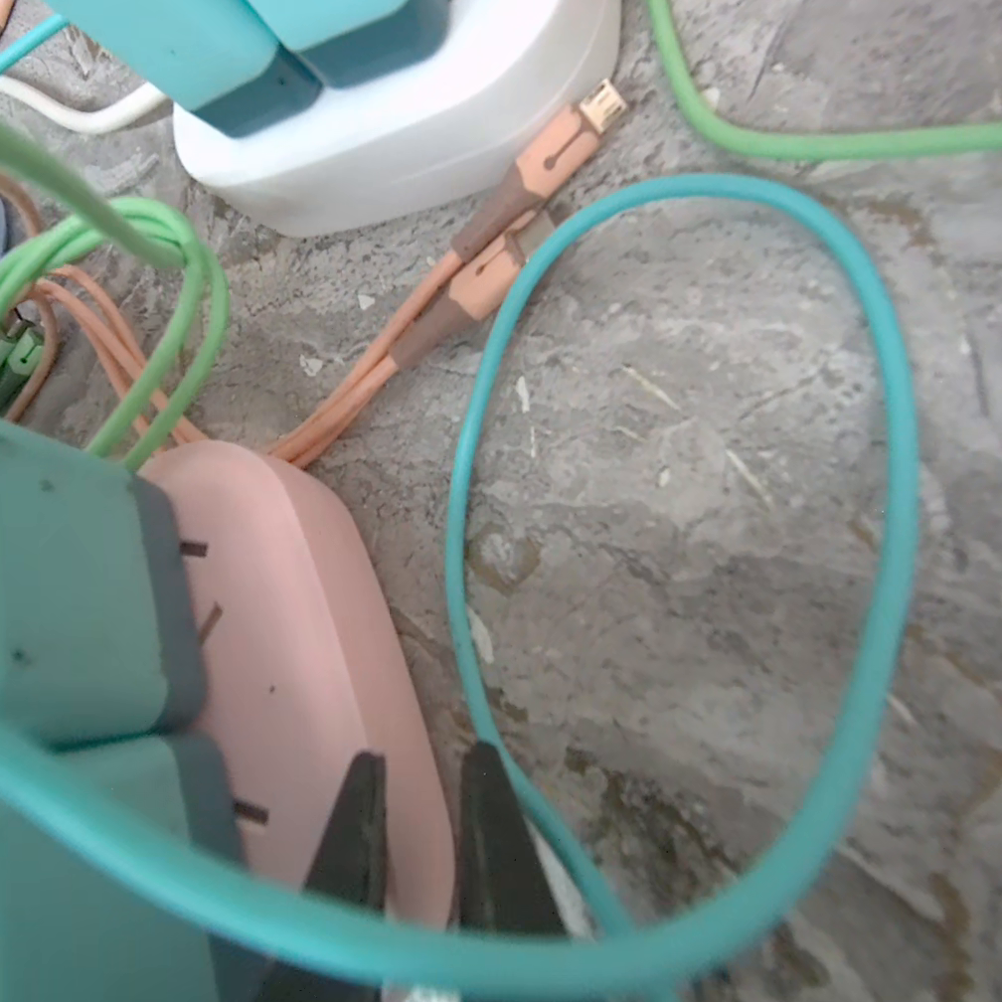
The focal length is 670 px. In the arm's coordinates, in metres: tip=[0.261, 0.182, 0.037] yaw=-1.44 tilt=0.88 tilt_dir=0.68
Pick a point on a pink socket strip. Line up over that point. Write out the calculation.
Pink socket strip: pixel (315, 648)
Spot straight below the gripper: (415, 779)
Offset right in the image ≈ -0.012 m
Offset up in the image ≈ 0.018 m
Image right, in the arm's axes = (cos(yaw), sin(yaw)) = (cos(-1.44), sin(-1.44)) = (0.130, -0.991)
Image up, in the arm's axes = (-sin(yaw), cos(yaw)) = (0.991, 0.130)
Move = offset right · image right + offset up · image up = -0.012 · (0.130, -0.991) + 0.018 · (0.991, 0.130) = (0.016, 0.014) m
Goal = tip + move = (0.261, 0.182) + (0.016, 0.014) = (0.277, 0.196) m
Length of the move = √(0.016² + 0.014²) = 0.021 m
Lined up before moving (within 0.02 m)? 0.021 ≥ 0.02, so no
